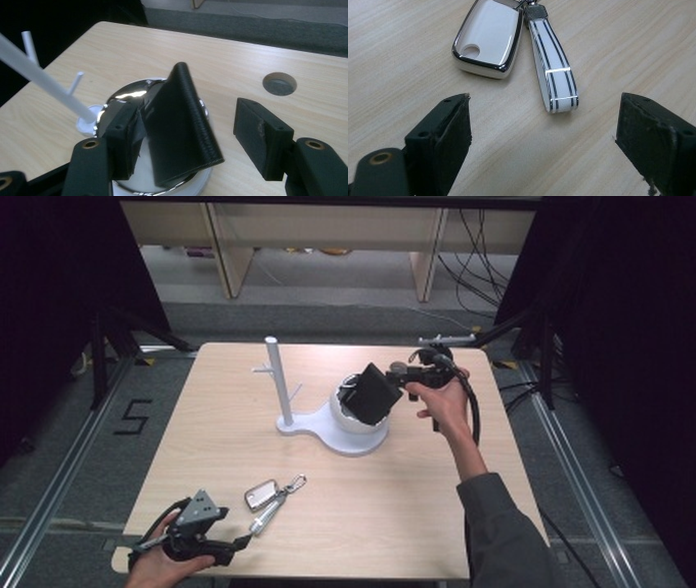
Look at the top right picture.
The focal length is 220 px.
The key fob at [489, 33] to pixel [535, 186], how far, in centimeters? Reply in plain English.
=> The distance separating the key fob at [489, 33] and pixel [535, 186] is roughly 10.2 cm.
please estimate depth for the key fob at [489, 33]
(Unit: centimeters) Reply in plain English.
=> The distance between the lens and the key fob at [489, 33] is 15.1 cm.
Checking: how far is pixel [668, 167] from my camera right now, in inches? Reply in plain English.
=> The camera sees pixel [668, 167] at a depth of 2.6 in.
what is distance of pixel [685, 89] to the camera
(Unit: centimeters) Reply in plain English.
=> Pixel [685, 89] is at a depth of 15.5 cm.
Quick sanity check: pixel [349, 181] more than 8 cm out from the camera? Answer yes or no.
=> Yes
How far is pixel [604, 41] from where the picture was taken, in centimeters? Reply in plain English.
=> Seen from the camera, pixel [604, 41] lies at a depth of 17.0 cm.
